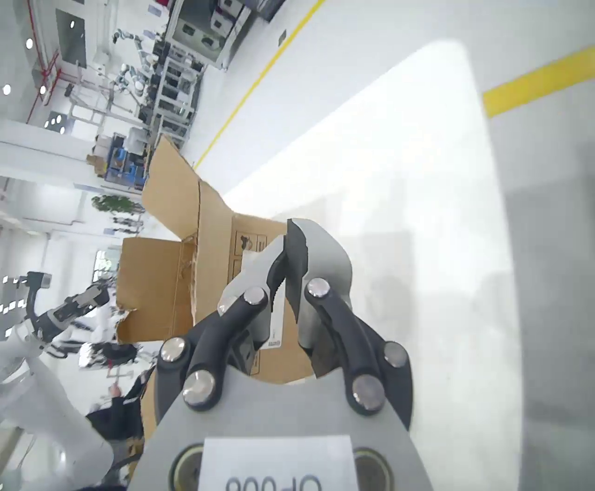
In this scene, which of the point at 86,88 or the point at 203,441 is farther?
the point at 86,88

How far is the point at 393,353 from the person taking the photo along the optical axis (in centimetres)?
6.8

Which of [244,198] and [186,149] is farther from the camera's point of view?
[186,149]

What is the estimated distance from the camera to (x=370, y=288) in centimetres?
29.1

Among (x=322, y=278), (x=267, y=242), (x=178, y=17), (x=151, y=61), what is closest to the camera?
(x=322, y=278)

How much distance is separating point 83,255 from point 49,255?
706 millimetres

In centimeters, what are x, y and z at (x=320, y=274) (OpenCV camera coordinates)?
(1.3, 1.6, 9.4)

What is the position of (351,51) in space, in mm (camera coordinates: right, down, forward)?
(367, -1062, 1224)

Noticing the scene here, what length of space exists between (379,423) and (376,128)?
13.65 inches

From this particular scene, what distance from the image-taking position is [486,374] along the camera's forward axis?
0.182 metres

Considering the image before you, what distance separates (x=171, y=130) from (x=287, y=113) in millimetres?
4119

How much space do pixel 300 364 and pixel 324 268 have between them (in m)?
0.273

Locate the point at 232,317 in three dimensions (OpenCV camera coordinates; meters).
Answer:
(-0.019, 0.028, 0.077)

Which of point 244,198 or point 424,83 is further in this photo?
point 244,198

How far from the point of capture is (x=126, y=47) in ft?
14.058

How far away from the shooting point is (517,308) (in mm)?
173

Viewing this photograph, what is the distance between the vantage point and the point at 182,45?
2914 mm

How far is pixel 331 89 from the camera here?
133.3 cm

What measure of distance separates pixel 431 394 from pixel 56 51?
8.478 metres

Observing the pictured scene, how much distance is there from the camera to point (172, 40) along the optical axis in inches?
111.64

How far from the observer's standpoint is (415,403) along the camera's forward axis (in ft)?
0.740

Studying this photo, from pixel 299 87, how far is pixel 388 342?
6.317 feet

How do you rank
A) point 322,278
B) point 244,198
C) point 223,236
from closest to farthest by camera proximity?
point 322,278 < point 223,236 < point 244,198
